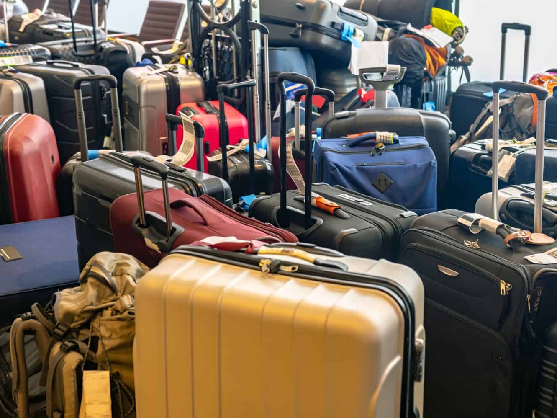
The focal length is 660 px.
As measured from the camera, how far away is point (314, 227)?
6.73 feet

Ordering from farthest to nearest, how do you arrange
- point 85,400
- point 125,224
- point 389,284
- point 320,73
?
point 320,73 → point 125,224 → point 85,400 → point 389,284

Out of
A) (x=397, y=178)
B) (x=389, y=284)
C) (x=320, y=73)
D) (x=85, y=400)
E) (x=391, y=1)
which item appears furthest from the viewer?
(x=391, y=1)

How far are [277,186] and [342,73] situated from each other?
5.56ft

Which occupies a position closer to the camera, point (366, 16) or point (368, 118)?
point (368, 118)

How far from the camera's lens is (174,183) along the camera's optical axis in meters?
2.04

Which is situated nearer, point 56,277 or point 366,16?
point 56,277

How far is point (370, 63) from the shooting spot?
417 centimetres

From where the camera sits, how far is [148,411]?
4.45 ft

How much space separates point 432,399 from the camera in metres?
1.84

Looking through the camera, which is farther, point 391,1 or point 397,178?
point 391,1

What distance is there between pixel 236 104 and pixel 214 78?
0.27 meters

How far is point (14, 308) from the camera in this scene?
80.8 inches

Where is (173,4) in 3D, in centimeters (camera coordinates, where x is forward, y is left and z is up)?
(699, 112, 218)

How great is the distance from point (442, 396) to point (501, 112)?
2575mm

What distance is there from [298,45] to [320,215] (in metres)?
2.73

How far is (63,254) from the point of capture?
7.78 feet

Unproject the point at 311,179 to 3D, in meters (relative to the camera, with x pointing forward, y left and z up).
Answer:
(2.01, -0.10, 0.09)

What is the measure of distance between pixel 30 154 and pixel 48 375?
1.46m

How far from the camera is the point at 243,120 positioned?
12.9 ft

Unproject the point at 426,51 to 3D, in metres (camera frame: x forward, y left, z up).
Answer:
(5.06, -1.14, 1.21)

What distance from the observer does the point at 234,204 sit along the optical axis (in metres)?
3.12

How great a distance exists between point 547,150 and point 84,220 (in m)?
1.71
